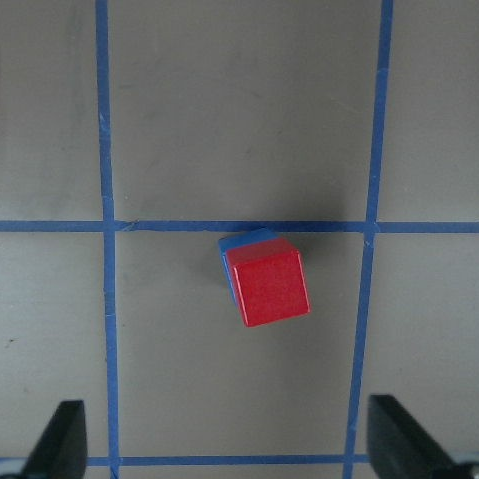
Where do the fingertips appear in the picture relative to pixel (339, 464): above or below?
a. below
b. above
b
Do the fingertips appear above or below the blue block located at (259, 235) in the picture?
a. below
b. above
a
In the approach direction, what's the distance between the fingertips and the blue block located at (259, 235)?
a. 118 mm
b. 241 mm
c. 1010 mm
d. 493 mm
b
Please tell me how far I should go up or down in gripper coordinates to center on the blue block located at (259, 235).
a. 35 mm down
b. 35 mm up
b
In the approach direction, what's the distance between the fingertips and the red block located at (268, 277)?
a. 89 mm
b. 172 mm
b
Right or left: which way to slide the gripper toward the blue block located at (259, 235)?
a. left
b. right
b
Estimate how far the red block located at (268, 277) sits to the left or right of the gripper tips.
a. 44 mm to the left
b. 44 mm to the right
b
